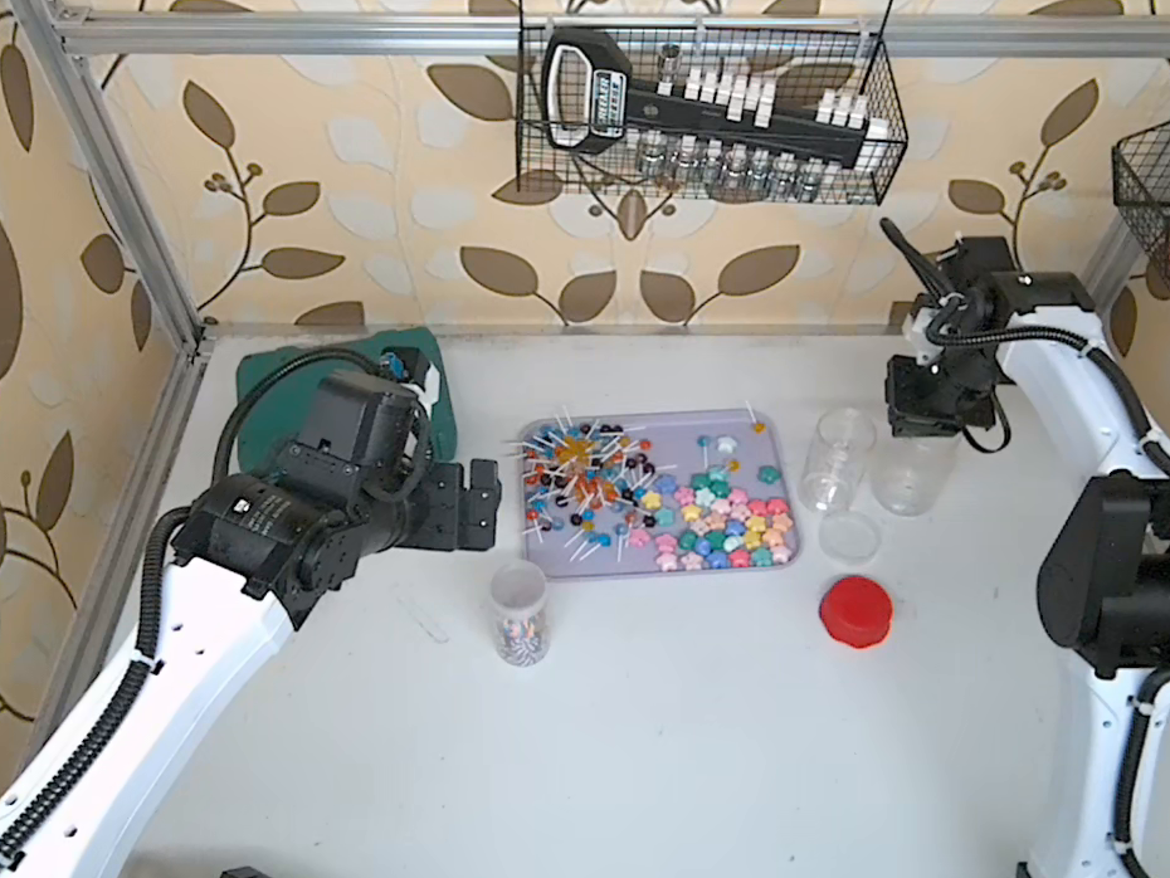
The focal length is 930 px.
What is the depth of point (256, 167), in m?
1.076
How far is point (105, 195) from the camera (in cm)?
107.1
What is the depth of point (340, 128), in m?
1.037
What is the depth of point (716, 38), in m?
0.920
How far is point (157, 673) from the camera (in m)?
0.451
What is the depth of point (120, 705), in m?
0.440
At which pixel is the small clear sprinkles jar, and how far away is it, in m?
(518, 591), 0.881 m
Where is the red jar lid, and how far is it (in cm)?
(853, 609), 96.0 cm
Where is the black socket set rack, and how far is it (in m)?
(701, 132), 0.876 m
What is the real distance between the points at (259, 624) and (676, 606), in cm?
58.4
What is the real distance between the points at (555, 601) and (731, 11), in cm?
63.3
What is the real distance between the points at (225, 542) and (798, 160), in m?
0.634
